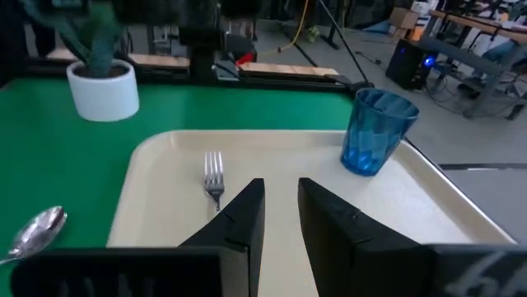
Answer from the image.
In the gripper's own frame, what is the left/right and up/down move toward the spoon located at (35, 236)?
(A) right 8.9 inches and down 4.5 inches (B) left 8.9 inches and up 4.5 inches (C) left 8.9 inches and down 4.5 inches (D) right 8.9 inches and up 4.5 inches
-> C
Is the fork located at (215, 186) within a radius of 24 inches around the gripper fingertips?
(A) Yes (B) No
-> A
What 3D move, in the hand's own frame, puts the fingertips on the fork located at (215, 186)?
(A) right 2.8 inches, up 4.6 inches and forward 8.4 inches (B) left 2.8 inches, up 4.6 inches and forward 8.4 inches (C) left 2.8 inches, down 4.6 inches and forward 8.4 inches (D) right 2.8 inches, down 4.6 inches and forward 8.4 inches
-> C
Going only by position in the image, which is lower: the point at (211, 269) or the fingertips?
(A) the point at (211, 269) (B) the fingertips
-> A
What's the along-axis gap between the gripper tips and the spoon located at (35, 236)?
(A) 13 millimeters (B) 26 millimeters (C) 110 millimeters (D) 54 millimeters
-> C
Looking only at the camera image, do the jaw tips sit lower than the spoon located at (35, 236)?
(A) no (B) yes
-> A
